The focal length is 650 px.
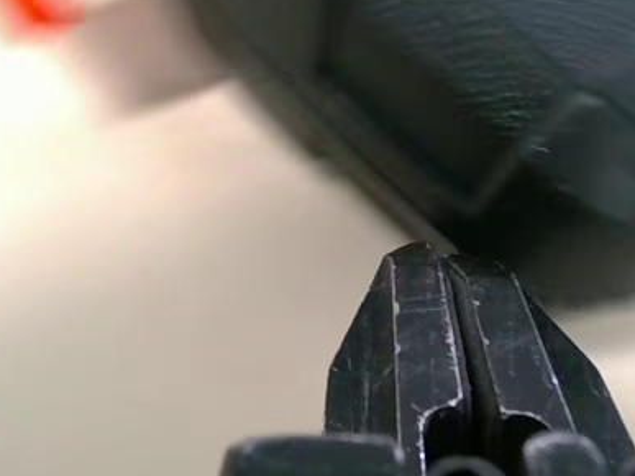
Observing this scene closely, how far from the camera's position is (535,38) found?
8.0 centimetres

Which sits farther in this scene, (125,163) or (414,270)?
(125,163)

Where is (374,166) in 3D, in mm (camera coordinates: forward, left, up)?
(100, -9, 11)

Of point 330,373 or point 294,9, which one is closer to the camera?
point 330,373

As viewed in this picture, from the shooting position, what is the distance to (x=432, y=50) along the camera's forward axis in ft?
0.270

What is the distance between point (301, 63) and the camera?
10.2 cm

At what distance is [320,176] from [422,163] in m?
0.036

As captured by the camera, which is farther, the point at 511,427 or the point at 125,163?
the point at 125,163

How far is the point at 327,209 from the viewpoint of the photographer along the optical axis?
0.397 ft

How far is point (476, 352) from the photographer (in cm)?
6.8

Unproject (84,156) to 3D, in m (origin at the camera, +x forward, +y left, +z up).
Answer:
(0.125, 0.042, 0.015)

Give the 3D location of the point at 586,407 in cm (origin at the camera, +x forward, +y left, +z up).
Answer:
(6.0, -2.6, -1.7)

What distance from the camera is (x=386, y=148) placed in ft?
0.314

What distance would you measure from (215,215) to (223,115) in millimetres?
22

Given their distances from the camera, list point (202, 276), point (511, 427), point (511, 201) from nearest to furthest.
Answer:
1. point (511, 427)
2. point (511, 201)
3. point (202, 276)

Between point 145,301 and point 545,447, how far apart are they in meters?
0.079

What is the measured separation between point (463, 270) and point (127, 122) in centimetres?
7.4

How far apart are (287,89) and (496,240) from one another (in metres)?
0.053

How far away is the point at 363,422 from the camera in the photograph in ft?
0.205

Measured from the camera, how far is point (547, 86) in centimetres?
7.8

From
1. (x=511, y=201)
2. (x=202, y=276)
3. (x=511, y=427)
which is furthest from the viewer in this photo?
(x=202, y=276)

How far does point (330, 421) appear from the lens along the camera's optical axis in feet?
0.218

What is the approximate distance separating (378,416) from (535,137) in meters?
0.039
